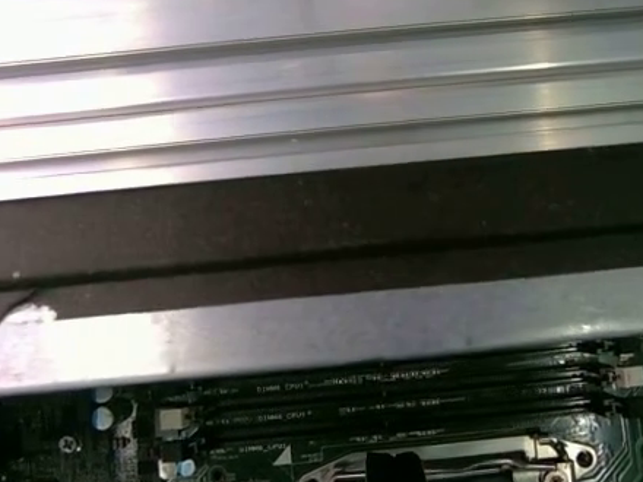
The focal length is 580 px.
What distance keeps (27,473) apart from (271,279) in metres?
0.192

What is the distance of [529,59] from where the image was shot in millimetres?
231

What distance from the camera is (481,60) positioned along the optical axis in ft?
0.763

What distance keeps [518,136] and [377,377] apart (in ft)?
0.370

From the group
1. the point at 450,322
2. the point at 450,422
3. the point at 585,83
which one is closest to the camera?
the point at 450,322

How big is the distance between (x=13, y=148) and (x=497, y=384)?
0.210 metres

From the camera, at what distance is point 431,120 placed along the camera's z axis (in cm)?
23.2

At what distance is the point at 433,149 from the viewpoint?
0.231 meters

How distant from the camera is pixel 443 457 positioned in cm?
19.2

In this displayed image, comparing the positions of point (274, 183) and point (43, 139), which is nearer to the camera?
point (274, 183)

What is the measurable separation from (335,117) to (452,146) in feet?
0.160

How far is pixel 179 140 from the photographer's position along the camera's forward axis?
23.8cm

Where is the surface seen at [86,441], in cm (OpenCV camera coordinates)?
(-8.1, 6.9, 20.3)

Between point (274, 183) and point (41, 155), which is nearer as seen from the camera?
point (274, 183)

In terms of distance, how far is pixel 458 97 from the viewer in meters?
0.232

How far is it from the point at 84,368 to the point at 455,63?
21.1 cm

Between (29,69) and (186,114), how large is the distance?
6.7 centimetres

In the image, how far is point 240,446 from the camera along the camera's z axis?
7.84 inches

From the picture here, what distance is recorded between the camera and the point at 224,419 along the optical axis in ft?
0.652

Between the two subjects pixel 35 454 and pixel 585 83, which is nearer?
pixel 35 454

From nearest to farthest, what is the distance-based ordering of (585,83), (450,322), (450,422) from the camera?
(450,322) → (450,422) → (585,83)

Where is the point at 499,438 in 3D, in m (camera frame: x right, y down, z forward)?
(0.061, 0.068, 0.192)

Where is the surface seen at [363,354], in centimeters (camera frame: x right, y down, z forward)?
(0.4, 1.1, 5.4)
